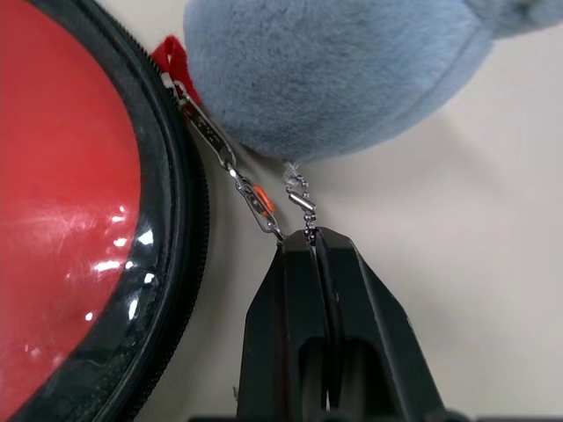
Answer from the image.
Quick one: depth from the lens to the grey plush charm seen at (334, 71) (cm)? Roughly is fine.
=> 7 centimetres
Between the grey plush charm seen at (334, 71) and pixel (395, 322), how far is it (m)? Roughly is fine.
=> 0.05 metres
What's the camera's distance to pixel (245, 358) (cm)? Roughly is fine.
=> 6 centimetres
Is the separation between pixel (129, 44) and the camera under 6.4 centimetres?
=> no
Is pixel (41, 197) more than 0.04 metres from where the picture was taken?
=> yes
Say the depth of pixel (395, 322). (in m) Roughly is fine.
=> 0.06 metres
